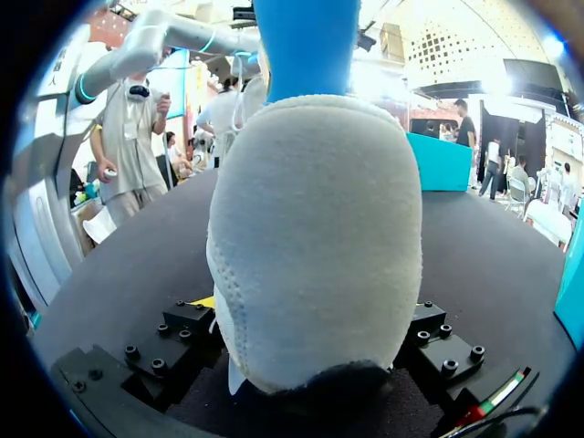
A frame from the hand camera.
What's the distance to point x=187, y=278 from the camera position?
Options: 10 cm | 16 cm | 6 cm
16 cm
quick q: point x=283, y=338 under 9 cm from the cam?
Options: Yes | No
Yes
Judge whether point x=153, y=228 lies more than 20 cm away from the camera.
Options: Yes | No
Yes
How far off is point x=465, y=276 from whoever took this picture?
Options: 33 cm | 14 cm | 49 cm | 22 cm
14 cm
